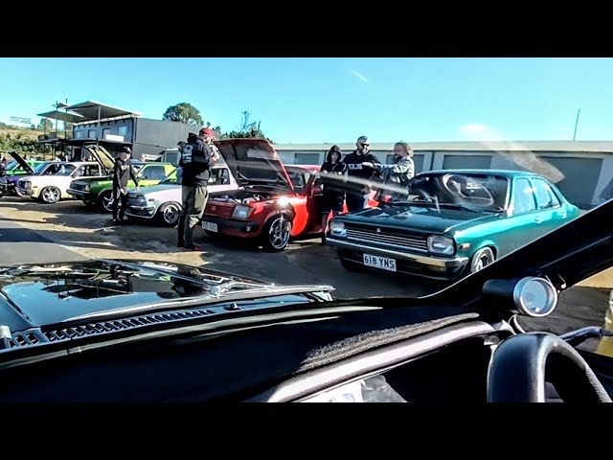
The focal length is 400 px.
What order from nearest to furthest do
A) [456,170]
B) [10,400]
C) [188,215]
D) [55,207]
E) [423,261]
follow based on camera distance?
1. [10,400]
2. [423,261]
3. [456,170]
4. [188,215]
5. [55,207]

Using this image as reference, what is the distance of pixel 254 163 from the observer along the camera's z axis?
22.9 ft

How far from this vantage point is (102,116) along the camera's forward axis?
832 centimetres

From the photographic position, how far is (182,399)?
2.40 feet

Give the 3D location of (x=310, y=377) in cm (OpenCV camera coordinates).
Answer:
(1, 30, 81)

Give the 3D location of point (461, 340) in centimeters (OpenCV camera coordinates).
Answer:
(44, 31, 114)

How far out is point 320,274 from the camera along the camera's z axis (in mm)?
5352

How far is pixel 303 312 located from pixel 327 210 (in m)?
5.64

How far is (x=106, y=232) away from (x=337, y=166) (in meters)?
4.76

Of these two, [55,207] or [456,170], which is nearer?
[456,170]

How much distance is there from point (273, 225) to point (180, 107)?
223cm

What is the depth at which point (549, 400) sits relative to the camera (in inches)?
37.4

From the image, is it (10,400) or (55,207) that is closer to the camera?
(10,400)

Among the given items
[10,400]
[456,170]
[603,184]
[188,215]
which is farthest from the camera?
[188,215]

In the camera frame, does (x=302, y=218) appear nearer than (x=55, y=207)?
Yes

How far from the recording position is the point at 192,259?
5.98 metres

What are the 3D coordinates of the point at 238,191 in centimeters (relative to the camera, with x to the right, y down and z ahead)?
(-127, -72, 750)

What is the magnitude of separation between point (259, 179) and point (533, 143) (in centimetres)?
429

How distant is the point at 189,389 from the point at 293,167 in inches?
250

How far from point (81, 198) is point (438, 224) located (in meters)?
9.91

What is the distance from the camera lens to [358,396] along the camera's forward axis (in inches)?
39.5

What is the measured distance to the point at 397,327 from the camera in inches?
41.2

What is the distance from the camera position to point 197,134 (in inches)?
244
